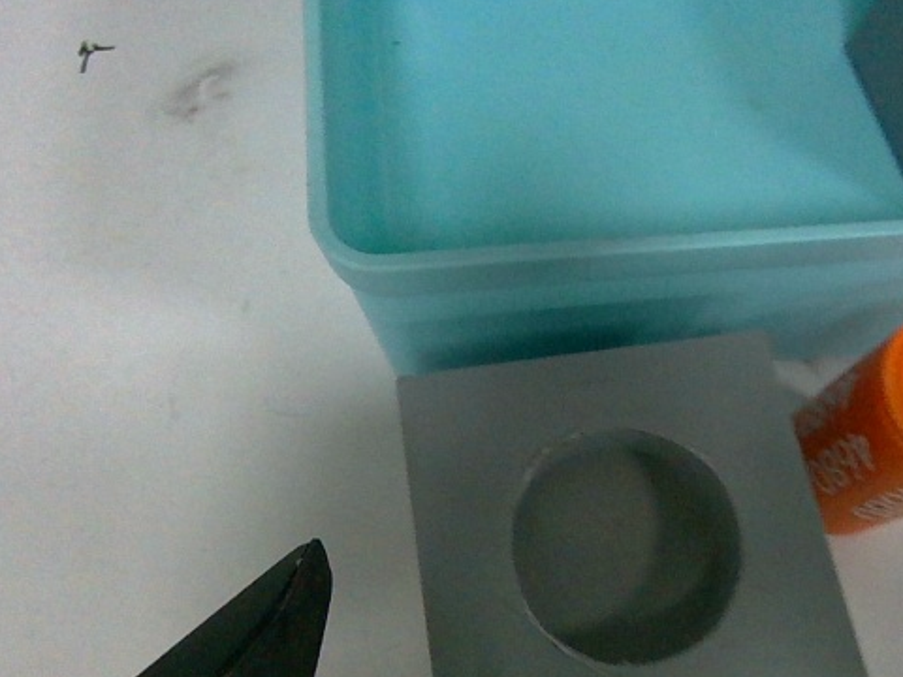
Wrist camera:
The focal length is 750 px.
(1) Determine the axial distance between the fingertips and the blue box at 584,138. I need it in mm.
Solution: Looks like 224 mm.
